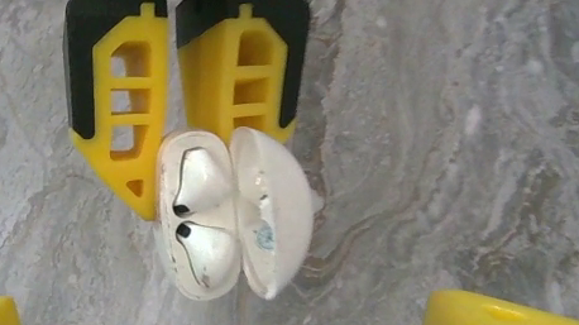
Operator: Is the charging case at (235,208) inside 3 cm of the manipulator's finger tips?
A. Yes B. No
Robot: B
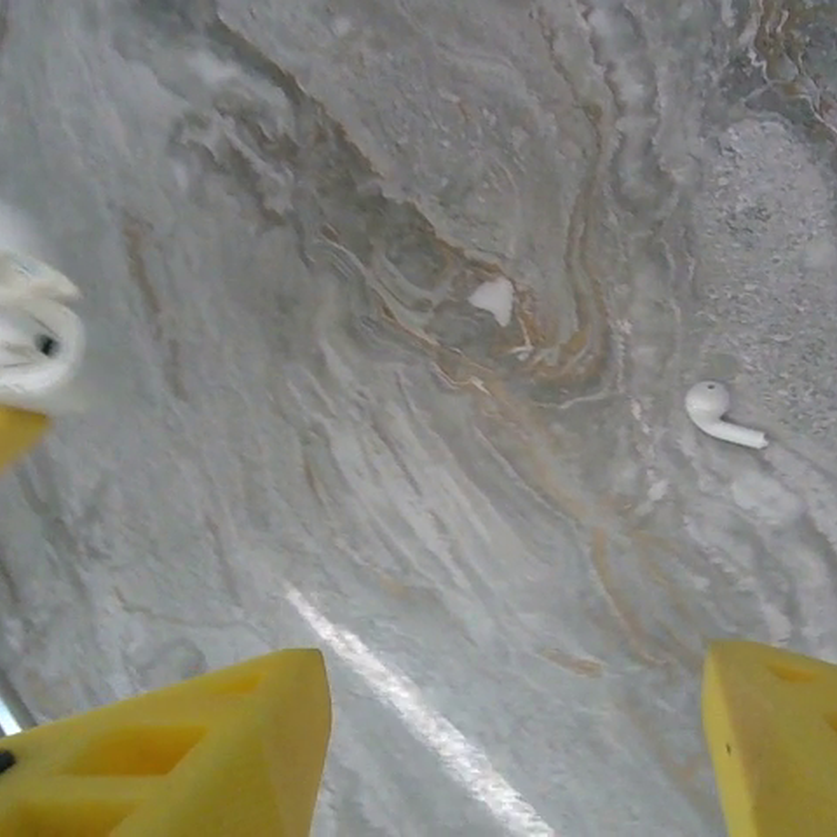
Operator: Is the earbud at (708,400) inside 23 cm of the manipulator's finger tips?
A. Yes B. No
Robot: A
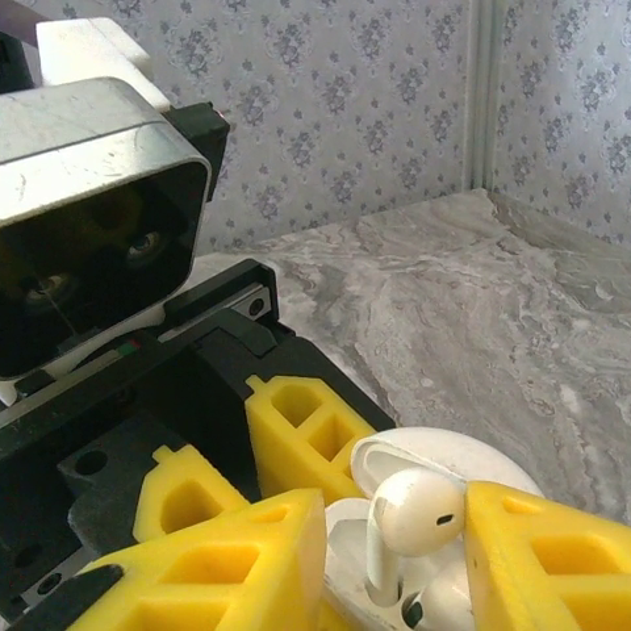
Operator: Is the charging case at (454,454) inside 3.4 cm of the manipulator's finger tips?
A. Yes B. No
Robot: A
